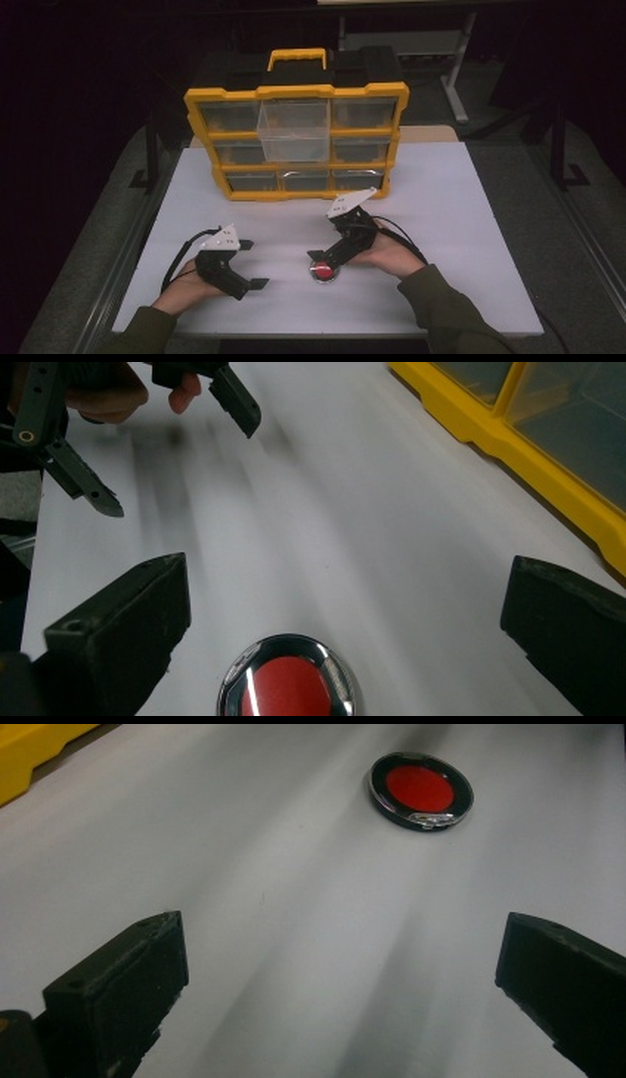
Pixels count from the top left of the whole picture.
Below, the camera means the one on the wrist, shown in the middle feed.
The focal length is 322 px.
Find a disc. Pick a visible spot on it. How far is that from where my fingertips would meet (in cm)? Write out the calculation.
Where the fingertips would meet: pixel (338, 557), depth ≈ 11.2 cm
Disc: pixel (288, 684), depth ≈ 14.8 cm
Forward = object depth − fingertip depth = 14.8 − 11.2 = 3.6 cm
Right of the fingertips ≈ -2.0 cm
Down from the fingertips ≈ 6.1 cm
Total distance = √(forward² + right² + down²) = √(3.6² + (-2.0)² + 6.1²) = 7.4 cm
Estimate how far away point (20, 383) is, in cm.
15.4
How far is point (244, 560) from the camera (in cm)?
19.9
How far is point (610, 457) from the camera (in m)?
0.161
